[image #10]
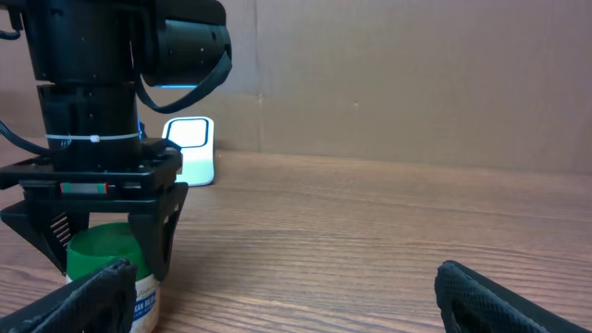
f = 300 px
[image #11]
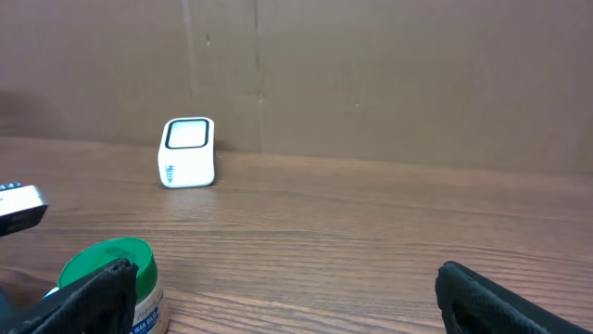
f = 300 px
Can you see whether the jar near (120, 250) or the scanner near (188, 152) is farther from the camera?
The scanner
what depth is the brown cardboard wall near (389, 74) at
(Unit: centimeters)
~55.3cm
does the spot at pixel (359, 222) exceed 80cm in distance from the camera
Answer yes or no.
No
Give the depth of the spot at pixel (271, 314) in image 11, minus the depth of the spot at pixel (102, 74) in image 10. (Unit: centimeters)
10.6cm
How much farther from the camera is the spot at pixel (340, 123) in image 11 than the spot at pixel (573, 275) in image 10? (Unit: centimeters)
26.5cm
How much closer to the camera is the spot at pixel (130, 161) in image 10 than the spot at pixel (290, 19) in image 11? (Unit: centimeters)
33.0cm
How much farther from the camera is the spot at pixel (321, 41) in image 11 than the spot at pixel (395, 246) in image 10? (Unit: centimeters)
16.3cm
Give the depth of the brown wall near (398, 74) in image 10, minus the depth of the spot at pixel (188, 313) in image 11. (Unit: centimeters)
25.5cm
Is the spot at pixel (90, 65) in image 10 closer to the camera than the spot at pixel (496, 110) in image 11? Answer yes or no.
Yes
